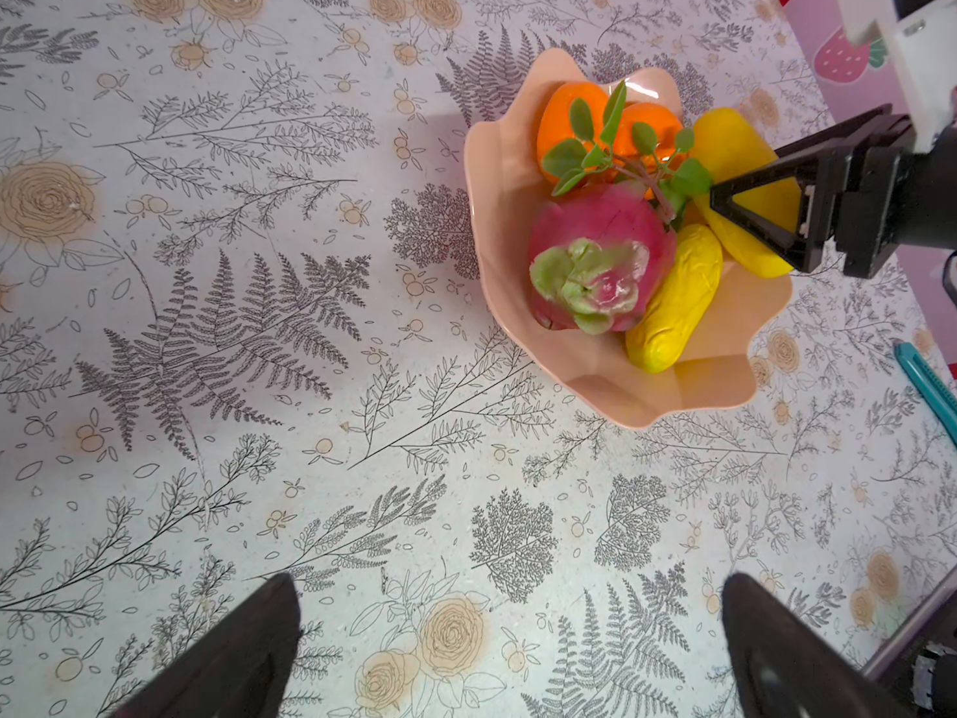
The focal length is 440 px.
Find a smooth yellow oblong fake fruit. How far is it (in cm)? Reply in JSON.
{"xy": [681, 300], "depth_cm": 28.3}
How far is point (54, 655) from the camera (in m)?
0.193
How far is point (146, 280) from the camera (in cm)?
23.8
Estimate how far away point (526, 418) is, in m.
0.296
